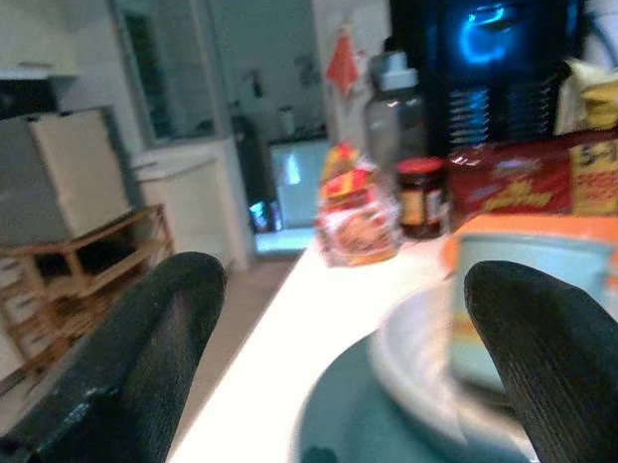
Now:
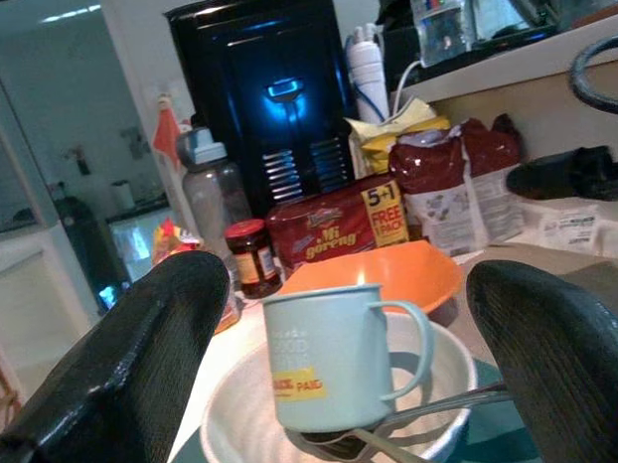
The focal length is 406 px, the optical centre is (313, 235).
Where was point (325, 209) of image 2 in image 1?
[520, 159]
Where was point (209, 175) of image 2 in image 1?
[393, 104]
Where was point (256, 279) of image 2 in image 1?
[416, 222]
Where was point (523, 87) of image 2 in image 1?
out of view
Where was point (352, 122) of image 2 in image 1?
[575, 63]
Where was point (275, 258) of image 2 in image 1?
[445, 204]
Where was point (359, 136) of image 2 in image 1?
[580, 81]
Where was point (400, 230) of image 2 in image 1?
[611, 200]
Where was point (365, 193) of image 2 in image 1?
[576, 149]
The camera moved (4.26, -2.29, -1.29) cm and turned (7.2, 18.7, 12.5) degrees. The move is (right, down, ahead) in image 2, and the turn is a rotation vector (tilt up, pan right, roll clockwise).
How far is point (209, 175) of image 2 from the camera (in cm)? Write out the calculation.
Same point in image 1: (393, 104)
Lens distortion: small
Without the rotation = (393, 104) rotated by (-7.2, -18.7, -12.5) degrees = (236, 159)
Parallax in x = 236 - 209 = 27 px
Pixels from centre = 236 - 313 = -77 px
Depth = (focal length * move right - pixels from centre * move ahead) / parallax = (406 * 4.26 - (-77) * (-1.29)) / 27 = (1729.56 - 99.33) / 27 = 1630.23 / 27 = 60.4 cm
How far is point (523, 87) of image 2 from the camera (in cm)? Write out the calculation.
Same point in image 1: out of view, so can't triangulate
Depth by eye ~ 50.0 cm
